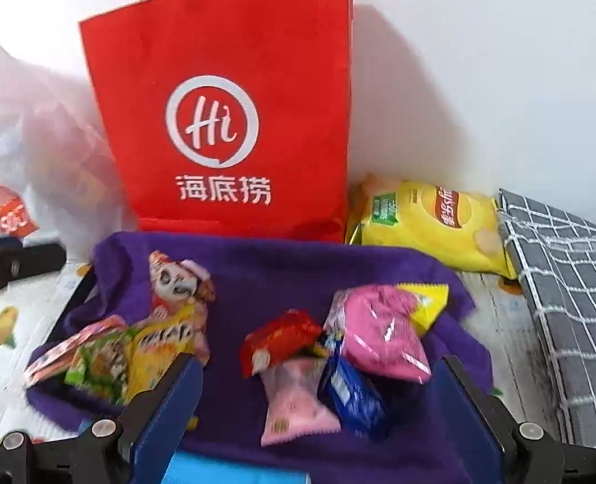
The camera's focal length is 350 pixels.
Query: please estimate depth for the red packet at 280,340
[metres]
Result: About 0.245 metres.
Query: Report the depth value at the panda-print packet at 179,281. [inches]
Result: About 10.5 inches.
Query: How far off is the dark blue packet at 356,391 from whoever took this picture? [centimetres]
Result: About 20.5 centimetres.
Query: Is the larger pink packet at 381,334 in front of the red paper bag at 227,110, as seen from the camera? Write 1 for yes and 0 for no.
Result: 1
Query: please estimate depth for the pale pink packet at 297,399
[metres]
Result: About 0.221 metres.
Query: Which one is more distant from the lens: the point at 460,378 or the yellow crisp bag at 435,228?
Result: The yellow crisp bag at 435,228.
